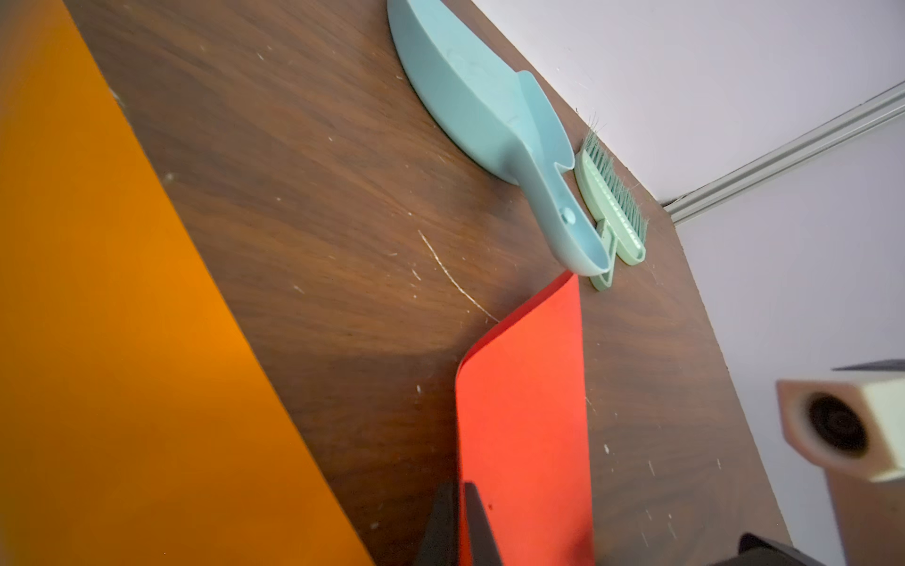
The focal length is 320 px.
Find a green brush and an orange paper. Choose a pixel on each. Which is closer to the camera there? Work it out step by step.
Green brush: pixel (611, 203), depth ~ 30.1 cm
Orange paper: pixel (520, 382), depth ~ 13.7 cm
Compare the depths: 13.7 < 30.1
Closer: orange paper
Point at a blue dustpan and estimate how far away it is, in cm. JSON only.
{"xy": [495, 128], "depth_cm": 15.8}
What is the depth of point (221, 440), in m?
0.073
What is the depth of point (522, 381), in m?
0.137
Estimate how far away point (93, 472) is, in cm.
5.9
